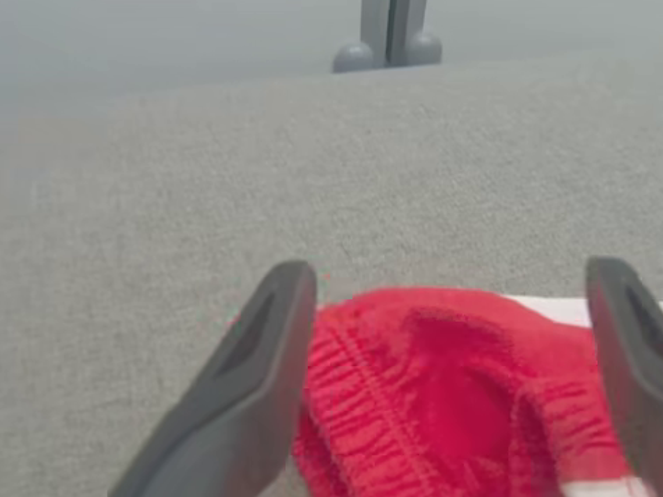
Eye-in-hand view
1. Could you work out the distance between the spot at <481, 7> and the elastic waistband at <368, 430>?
about 61.9 centimeters
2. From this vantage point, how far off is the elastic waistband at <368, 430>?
about 15.3 centimeters
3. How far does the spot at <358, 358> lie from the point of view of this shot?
about 16.2 centimeters
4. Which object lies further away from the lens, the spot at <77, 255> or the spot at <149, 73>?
the spot at <149, 73>
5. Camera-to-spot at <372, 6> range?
about 64.3 centimeters
